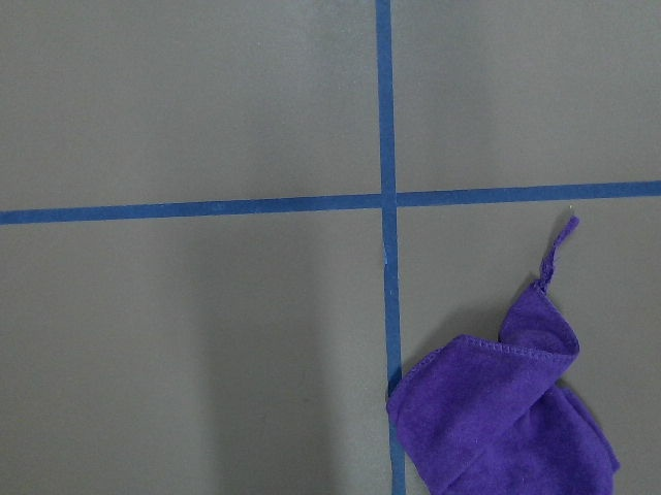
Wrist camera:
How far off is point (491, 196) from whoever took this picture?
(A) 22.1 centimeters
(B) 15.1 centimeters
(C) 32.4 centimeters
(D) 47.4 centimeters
C
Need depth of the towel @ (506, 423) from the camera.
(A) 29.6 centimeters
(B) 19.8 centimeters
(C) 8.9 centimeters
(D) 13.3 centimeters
A
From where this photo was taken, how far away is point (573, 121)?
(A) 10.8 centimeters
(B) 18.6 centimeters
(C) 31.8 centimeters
C
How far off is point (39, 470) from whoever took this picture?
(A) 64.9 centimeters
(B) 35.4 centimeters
B
